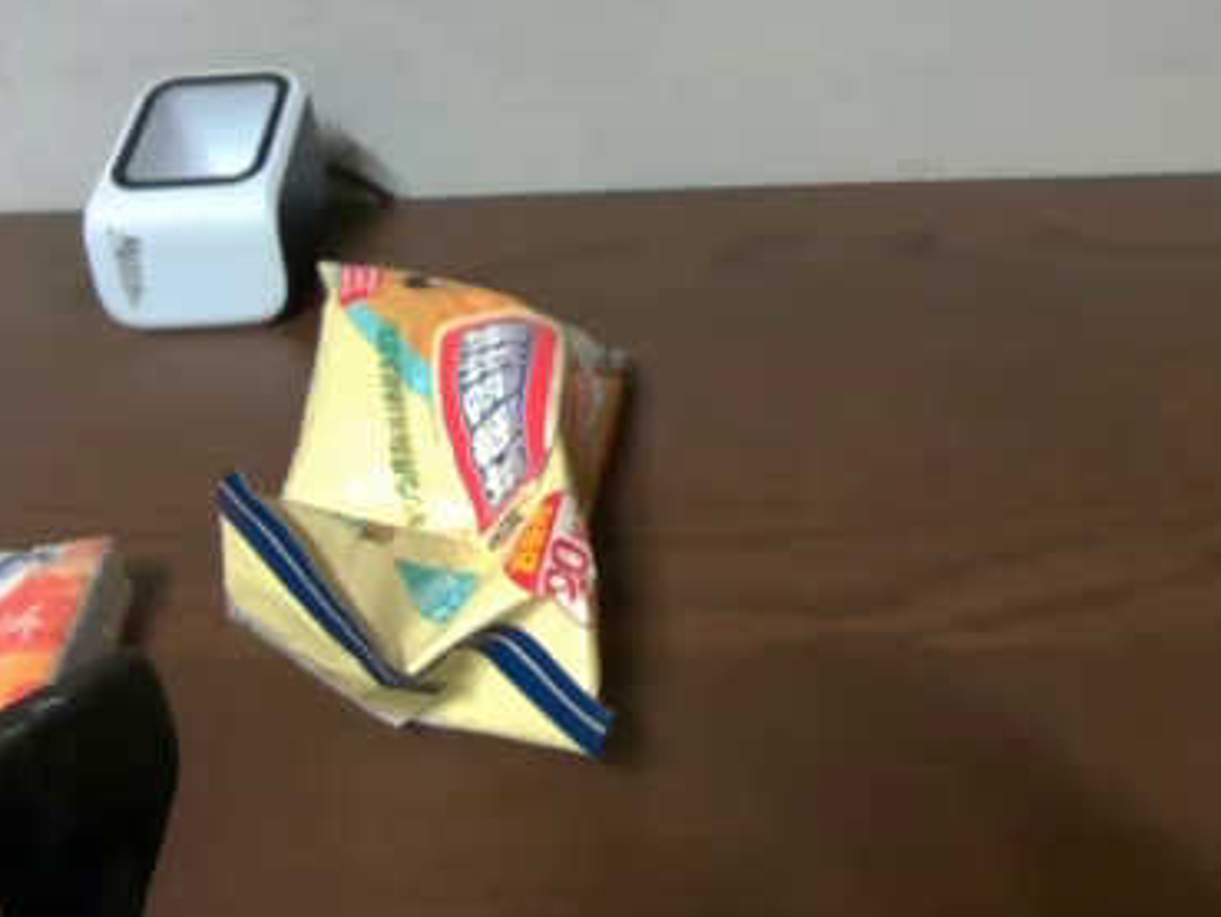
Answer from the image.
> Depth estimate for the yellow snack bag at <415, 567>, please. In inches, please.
11 in.
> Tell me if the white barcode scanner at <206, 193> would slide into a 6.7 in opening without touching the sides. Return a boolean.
True
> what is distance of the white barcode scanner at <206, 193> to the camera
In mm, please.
474 mm.
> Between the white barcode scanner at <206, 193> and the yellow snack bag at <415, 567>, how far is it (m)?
0.27 m.
